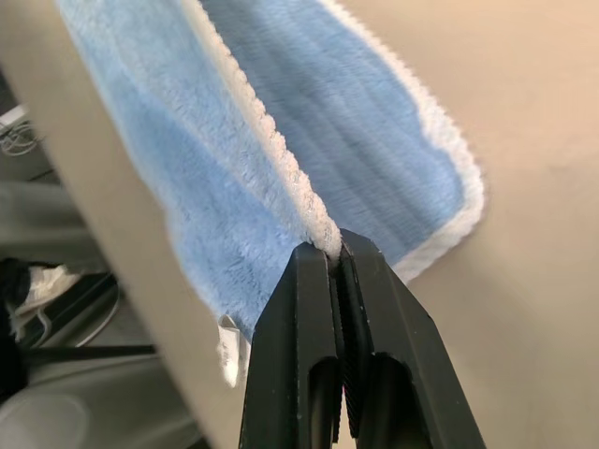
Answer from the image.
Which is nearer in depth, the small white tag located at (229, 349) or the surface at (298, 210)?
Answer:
The surface at (298, 210)
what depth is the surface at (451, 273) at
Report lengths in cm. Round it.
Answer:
13 centimetres
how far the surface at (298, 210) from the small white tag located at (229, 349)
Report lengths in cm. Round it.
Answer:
7 centimetres
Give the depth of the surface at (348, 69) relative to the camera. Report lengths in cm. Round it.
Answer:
17 centimetres
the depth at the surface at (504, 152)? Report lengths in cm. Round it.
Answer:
15 centimetres
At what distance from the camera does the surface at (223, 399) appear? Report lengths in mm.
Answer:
135 millimetres
